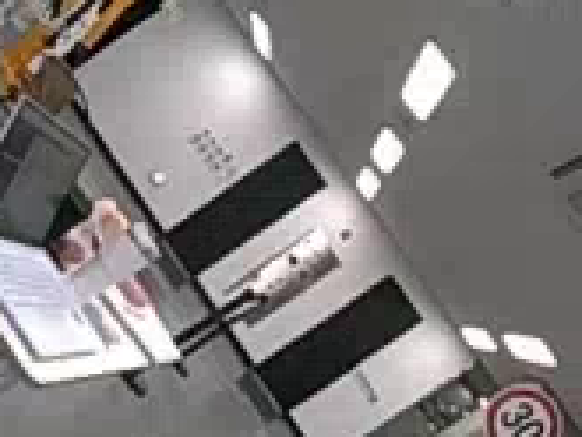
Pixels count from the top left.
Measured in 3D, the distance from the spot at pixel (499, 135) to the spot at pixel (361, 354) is 15.6 ft.
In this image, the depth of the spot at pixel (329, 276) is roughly 29.4 ft.
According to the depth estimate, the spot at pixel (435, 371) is 31.0 ft from the camera.
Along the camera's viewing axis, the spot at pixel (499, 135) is 16.4 ft out.
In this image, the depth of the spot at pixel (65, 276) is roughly 5.1 ft.
